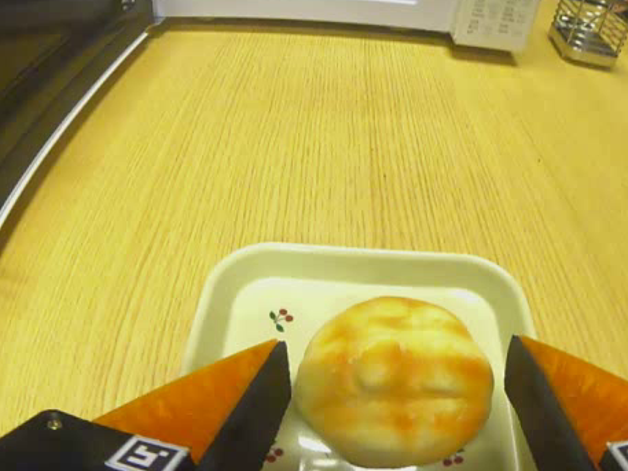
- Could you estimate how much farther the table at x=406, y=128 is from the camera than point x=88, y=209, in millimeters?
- 55 millimeters
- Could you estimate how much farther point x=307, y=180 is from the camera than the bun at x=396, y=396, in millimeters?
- 142 millimeters
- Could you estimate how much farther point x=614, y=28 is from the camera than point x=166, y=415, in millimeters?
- 255 millimeters
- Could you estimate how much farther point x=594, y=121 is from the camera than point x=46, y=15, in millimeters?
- 82 millimeters
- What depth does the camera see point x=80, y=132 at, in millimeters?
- 320 millimeters
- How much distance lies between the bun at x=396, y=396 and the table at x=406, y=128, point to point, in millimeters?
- 241 millimeters
